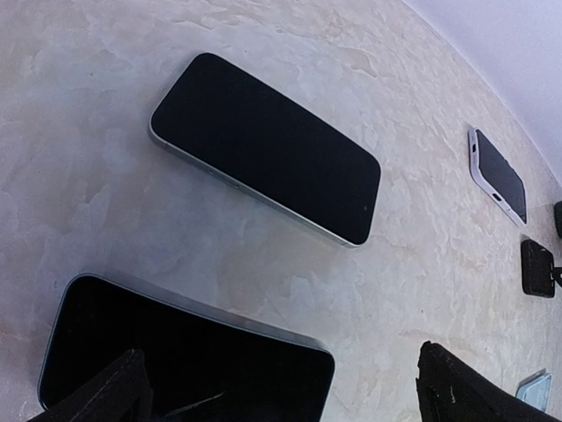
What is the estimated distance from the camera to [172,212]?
0.155 meters

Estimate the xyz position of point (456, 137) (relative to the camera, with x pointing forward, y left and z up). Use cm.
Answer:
(31.3, -19.4, 8.1)

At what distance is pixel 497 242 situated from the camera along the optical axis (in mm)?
312

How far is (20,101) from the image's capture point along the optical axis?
0.125 meters

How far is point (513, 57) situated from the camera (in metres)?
0.392

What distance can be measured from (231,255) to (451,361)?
11.8cm

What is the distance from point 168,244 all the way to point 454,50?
0.474 metres

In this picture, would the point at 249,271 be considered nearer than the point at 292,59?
Yes

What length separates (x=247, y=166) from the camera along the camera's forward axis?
0.560 feet

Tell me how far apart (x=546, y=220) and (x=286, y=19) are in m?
0.549

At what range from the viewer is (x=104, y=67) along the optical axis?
152 mm

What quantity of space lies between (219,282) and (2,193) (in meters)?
0.121

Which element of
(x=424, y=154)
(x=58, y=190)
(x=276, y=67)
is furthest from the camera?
(x=424, y=154)

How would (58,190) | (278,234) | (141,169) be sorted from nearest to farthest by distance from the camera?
(58,190) < (141,169) < (278,234)

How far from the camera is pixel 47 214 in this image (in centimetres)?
12.5

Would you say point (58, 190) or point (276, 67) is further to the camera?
point (276, 67)

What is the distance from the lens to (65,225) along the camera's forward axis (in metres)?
0.128

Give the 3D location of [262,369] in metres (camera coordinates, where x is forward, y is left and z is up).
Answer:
(0.149, 0.009, -0.080)

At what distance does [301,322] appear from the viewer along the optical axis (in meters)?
0.175

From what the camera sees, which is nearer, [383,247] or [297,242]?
[297,242]

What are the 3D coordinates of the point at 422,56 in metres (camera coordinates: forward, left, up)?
(0.325, -0.167, 0.181)

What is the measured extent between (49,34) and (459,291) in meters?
0.369

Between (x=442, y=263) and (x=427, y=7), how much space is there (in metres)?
0.370
